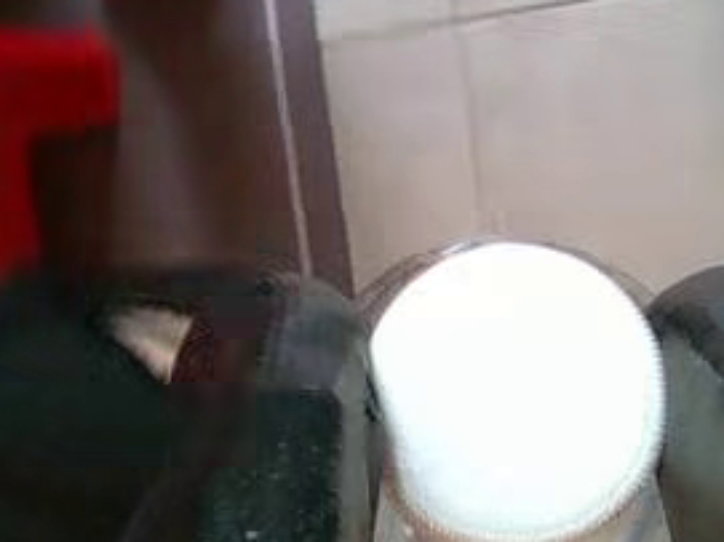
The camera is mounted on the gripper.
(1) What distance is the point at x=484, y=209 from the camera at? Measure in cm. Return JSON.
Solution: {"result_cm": 65.9}
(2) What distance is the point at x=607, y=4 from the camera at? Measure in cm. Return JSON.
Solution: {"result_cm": 62.9}
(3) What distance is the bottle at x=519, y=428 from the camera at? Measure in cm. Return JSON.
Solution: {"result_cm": 9.0}
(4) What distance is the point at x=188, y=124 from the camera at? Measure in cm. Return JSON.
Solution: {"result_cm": 72.1}
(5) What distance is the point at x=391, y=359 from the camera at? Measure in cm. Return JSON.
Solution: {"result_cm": 9.5}
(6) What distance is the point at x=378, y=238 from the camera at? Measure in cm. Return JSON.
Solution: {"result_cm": 68.3}
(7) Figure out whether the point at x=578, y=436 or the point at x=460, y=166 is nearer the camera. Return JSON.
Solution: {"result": "point at x=578, y=436"}
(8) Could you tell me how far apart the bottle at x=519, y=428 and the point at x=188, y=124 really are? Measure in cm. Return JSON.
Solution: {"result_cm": 65.3}
